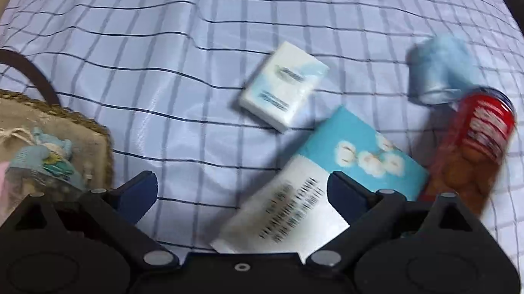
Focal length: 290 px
| the red snack can z-depth | 18 cm |
| breadth of the white tissue pack | 5 cm |
| the crumpled light blue cloth camera depth | 25 cm |
| greater camera distance (the white tissue pack, the woven basket) | the white tissue pack |
